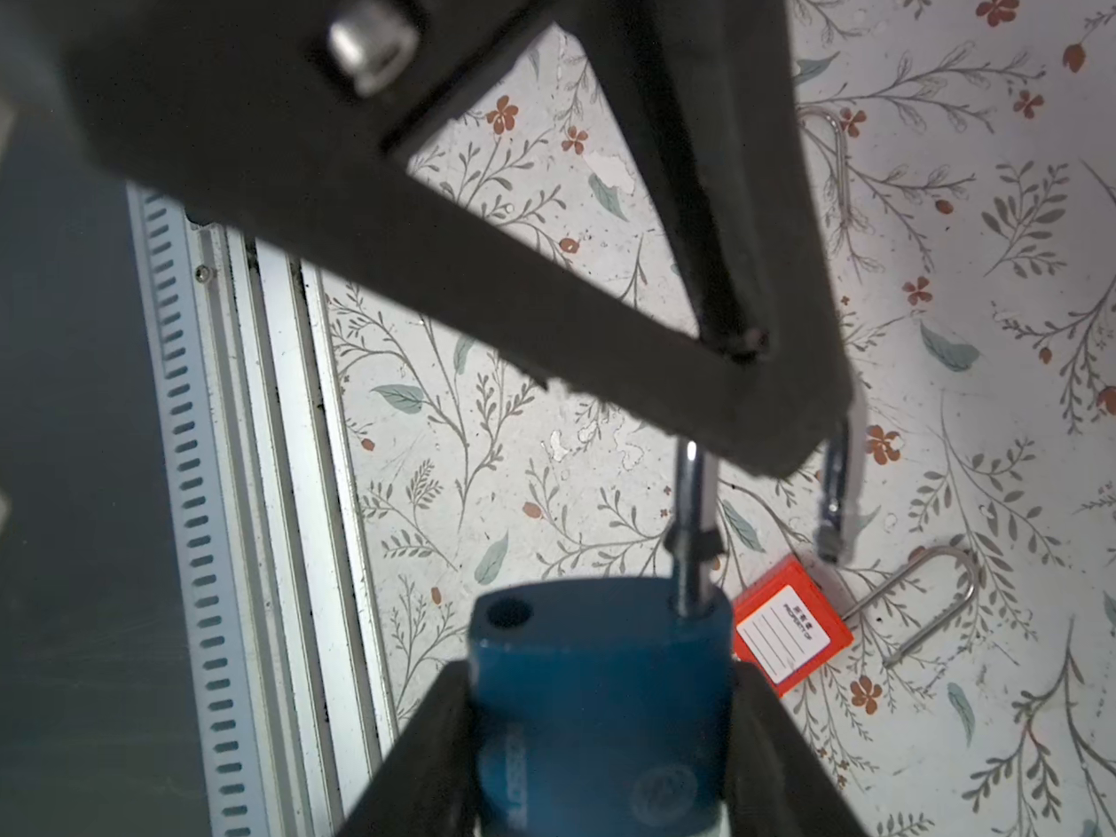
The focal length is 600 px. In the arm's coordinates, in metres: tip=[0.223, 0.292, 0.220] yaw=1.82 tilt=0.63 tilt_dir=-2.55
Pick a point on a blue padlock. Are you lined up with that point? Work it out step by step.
Blue padlock: pixel (605, 742)
Spot straight below the gripper: (596, 694)
Error right in the picture ≈ 0.004 m
Error up in the picture ≈ -0.001 m
Picture right, in the arm's axes = (cos(yaw), sin(yaw)) = (cos(1.82), sin(1.82)) = (-0.247, 0.969)
Picture up, in the arm's axes = (-sin(yaw), cos(yaw)) = (-0.969, -0.247)
Move = error right · picture right + error up · picture up = 0.004 · (-0.247, 0.969) + (-0.001) · (-0.969, -0.247) = (0.000, 0.004) m
Target = tip + move = (0.223, 0.292) + (0.000, 0.004) = (0.223, 0.296) m
Length of the move = √(0.000² + 0.004²) = 0.004 m
Lined up (within 0.02 m)? 0.004 < 0.02, so yes
